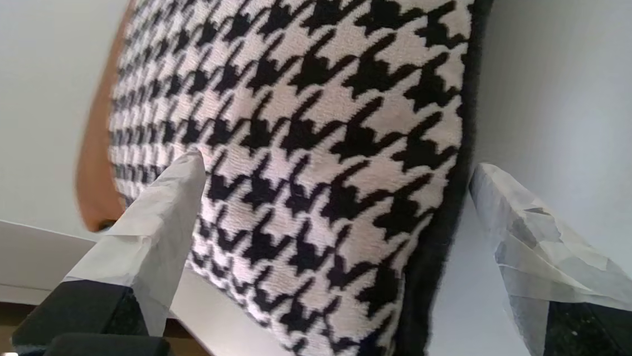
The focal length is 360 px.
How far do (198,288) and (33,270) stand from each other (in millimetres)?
355

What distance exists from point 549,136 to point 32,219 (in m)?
0.605

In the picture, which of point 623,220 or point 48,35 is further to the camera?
point 48,35

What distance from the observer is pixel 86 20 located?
49.9 cm

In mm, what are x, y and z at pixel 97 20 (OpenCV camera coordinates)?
(-316, -226, 509)

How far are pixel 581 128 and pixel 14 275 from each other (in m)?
0.653

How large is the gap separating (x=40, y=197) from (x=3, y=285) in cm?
13.4

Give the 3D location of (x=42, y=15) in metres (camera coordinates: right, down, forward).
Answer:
(-0.362, -0.215, 0.464)

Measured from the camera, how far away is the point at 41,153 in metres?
0.484

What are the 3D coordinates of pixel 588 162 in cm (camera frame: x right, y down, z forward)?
(10.8, -0.6, 14.4)

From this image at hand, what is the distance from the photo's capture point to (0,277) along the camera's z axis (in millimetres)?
475

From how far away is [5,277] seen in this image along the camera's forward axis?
479 mm

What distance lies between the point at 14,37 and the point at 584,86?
23.48 inches

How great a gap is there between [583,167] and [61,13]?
605mm

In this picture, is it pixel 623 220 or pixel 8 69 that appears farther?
pixel 8 69

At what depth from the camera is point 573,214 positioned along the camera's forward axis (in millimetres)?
141

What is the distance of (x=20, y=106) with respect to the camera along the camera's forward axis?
461 millimetres

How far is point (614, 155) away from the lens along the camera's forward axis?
0.139m

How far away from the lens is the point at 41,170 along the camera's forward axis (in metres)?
0.486

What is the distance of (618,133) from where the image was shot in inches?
5.54
